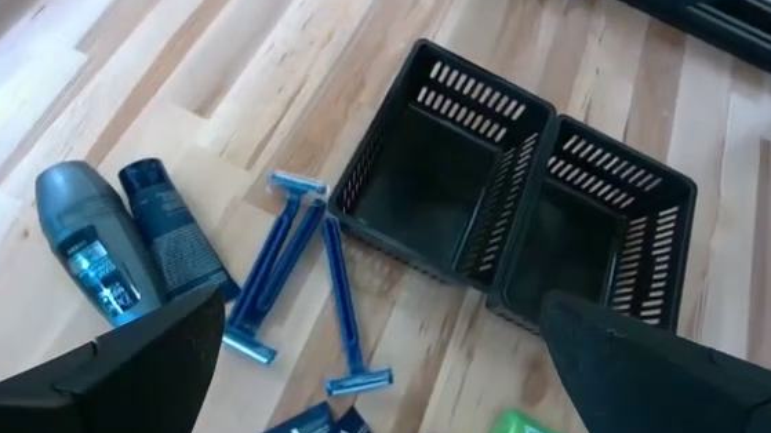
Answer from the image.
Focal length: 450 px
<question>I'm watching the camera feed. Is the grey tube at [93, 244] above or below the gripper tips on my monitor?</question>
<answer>above</answer>
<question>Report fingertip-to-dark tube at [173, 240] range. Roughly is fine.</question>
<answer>~198 millimeters</answer>
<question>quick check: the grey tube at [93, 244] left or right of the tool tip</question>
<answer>left</answer>
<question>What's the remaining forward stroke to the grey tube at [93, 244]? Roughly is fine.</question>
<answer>~131 millimeters</answer>
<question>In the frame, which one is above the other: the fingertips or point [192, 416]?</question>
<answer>the fingertips</answer>
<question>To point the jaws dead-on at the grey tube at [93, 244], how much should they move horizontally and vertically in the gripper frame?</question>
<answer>left by 148 millimeters, down by 31 millimeters</answer>
